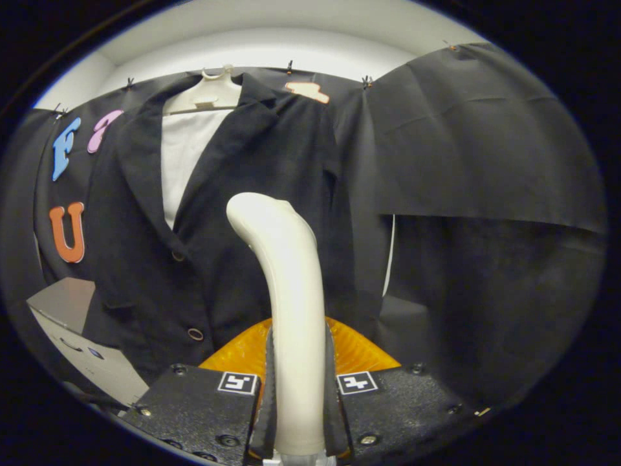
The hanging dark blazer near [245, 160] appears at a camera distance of 0.235 metres.
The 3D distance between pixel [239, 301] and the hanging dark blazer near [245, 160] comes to 0.198 metres.
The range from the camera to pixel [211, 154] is 0.214 metres.
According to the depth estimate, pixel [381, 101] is 0.670 metres from the camera.
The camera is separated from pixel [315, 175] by 0.265 metres.
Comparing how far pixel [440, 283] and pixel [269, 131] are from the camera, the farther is pixel [440, 283].
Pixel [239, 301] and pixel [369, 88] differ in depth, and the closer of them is pixel [239, 301].
